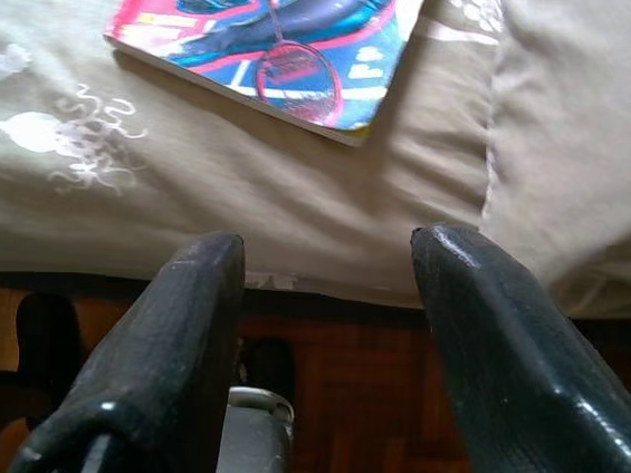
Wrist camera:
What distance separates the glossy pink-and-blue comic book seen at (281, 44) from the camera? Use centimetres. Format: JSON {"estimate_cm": 23.6}
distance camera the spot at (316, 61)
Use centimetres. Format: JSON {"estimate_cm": 23.5}
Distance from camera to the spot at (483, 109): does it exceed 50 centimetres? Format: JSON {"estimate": false}
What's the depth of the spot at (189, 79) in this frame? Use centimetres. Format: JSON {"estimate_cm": 24.1}
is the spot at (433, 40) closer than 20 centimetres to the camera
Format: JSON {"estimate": false}
